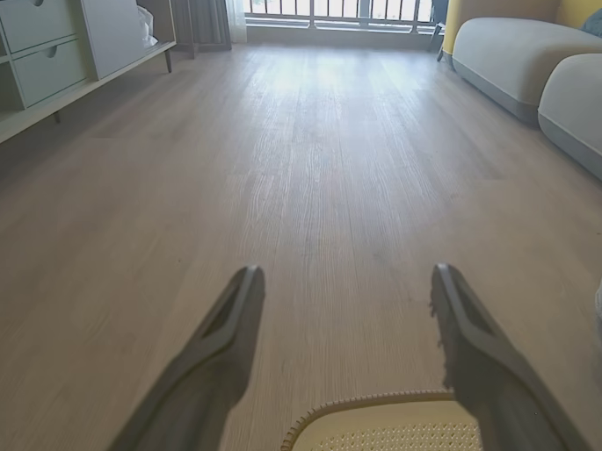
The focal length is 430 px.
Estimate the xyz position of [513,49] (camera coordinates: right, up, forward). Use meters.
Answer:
(0.907, 0.760, 1.741)

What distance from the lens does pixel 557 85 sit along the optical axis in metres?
1.425

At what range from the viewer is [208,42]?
9.799ft

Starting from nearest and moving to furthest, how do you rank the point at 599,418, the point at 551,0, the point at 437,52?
the point at 599,418 → the point at 551,0 → the point at 437,52

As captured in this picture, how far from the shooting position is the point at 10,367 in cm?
75.0

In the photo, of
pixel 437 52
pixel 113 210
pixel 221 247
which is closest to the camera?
pixel 221 247

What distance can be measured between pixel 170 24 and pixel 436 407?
2.336 metres

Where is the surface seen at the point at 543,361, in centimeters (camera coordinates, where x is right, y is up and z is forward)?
(42.0, -23.8, 69.8)

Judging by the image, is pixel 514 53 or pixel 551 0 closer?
pixel 514 53

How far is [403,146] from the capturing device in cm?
155.0

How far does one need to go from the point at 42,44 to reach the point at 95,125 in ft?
1.375

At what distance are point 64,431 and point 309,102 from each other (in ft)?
5.425

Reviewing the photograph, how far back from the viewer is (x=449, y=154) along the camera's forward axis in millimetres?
1476

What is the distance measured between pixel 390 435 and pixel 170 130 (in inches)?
57.42

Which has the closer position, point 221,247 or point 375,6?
point 221,247

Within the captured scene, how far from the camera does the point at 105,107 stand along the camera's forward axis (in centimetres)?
193.5

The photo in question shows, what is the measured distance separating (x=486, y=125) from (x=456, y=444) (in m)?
1.537

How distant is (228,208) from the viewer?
1.176m

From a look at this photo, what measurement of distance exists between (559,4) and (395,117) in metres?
1.333

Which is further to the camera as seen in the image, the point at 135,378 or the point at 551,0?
the point at 551,0

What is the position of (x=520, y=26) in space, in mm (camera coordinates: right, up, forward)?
(1029, 944, 1906)

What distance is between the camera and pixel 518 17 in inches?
91.72

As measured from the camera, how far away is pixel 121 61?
1.776 m
